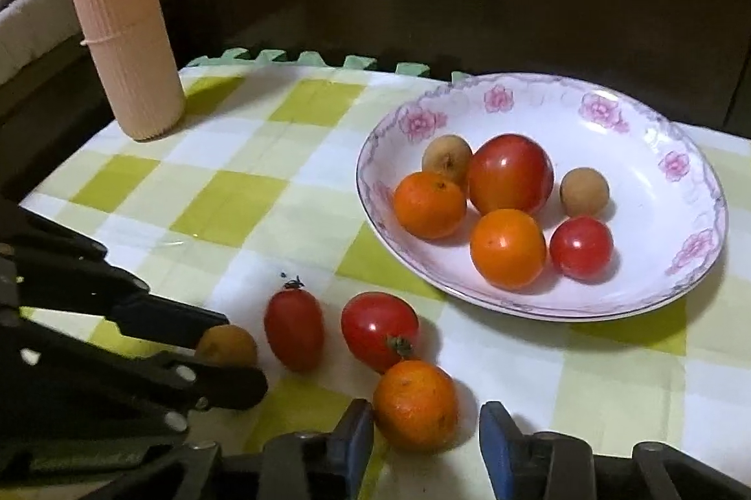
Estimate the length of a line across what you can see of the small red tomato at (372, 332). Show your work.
Physical size ≈ 2.9 cm
Edge pixels: (348, 346), (413, 310)
Size in pixels = √((413 − 348)² + (346 − 310)²) = 74 px
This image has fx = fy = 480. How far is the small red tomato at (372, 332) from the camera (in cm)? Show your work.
Distance = focal length × physical size / size in pixels = 480 × 2.9 / 74 = 18.8 cm
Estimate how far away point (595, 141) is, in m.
0.27
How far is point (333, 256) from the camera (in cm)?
23.7
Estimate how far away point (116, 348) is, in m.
0.20
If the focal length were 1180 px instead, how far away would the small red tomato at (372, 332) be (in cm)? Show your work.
Distance = focal length × physical size / size in pixels = 1180 × 2.9 / 74 = 46.2 cm
